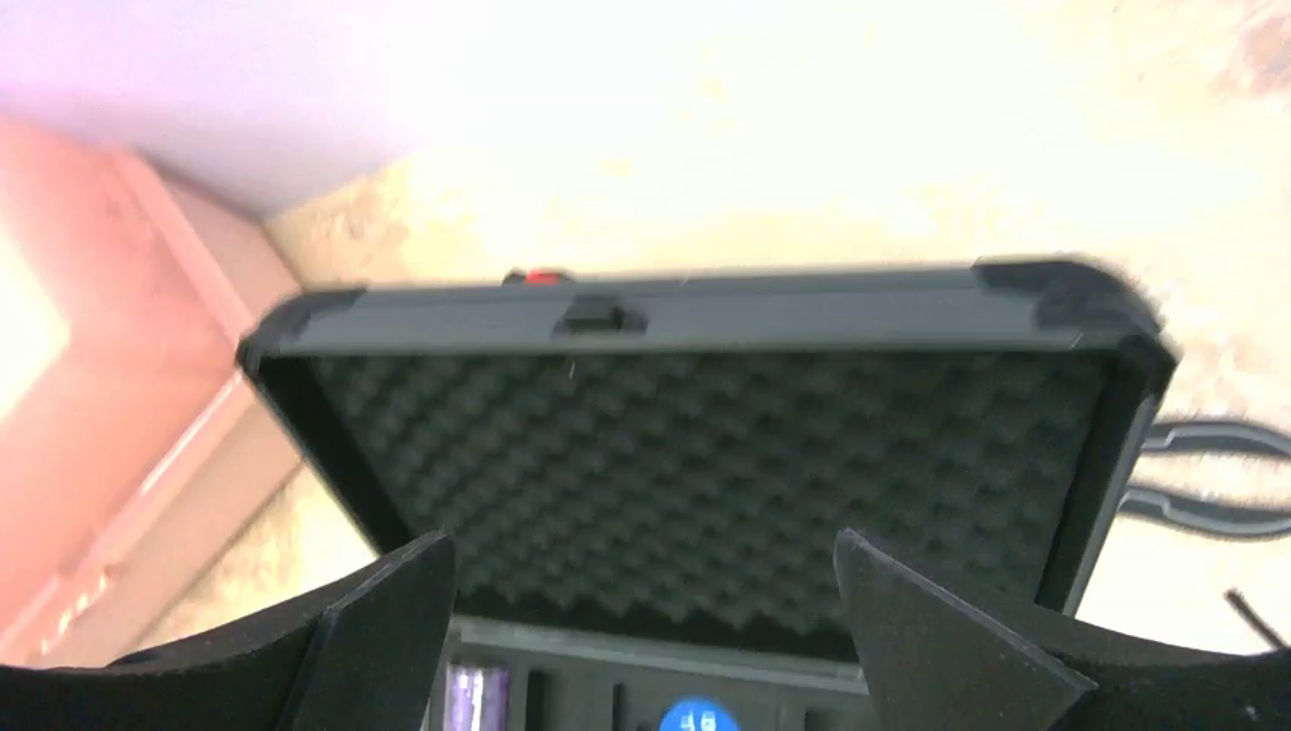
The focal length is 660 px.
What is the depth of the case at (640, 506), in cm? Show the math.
True size ≈ 33.5 cm
Endpoints: (356, 519), (1124, 486)
Apparent size = √((1124 − 356)² + (519 − 486)²) = 769 px
Depth = focal length × true size ÷ apparent size = 660 × 33.5 ÷ 769 = 28.8 cm
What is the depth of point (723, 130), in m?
0.430
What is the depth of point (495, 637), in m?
0.378
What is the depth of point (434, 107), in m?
0.461
